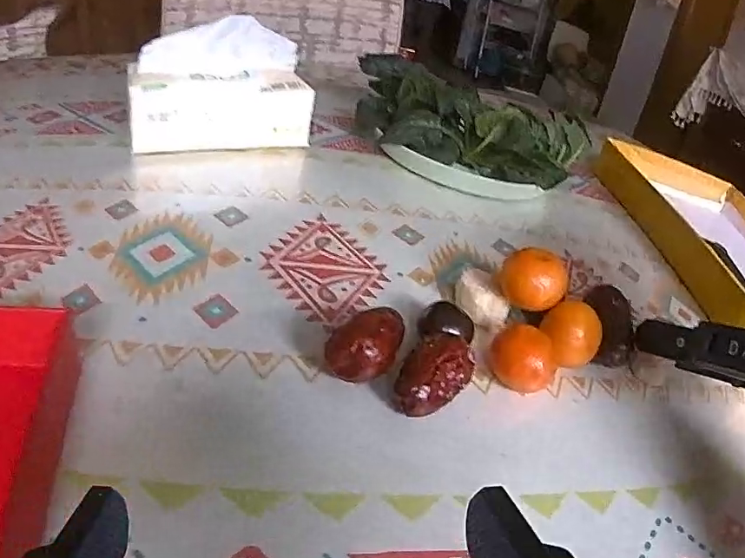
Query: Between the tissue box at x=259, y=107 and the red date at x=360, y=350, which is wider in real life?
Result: the tissue box
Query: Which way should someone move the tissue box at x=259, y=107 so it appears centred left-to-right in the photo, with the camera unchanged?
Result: right
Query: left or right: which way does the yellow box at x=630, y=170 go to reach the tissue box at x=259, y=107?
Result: left
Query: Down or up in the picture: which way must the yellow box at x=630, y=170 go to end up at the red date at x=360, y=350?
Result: down
